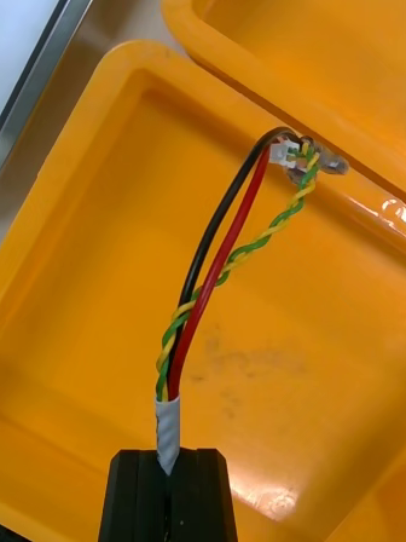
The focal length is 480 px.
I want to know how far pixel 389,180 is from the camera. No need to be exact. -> Its depth is about 26 centimetres.
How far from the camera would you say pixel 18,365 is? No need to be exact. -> Close to 35 centimetres.
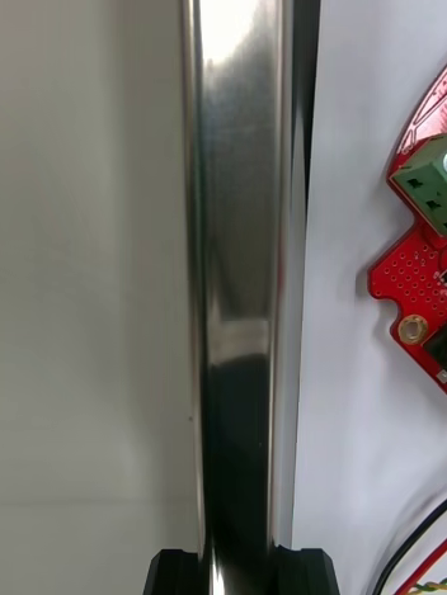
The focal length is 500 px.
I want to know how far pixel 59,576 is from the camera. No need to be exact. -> Its depth is about 14 centimetres.
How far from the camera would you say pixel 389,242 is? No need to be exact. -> Close to 11 centimetres.
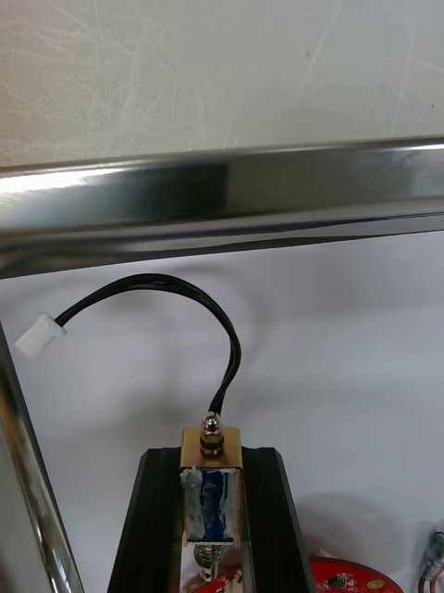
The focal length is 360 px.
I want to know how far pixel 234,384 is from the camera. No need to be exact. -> Its depth is about 11 centimetres.
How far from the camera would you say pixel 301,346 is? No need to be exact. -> Close to 11 centimetres.
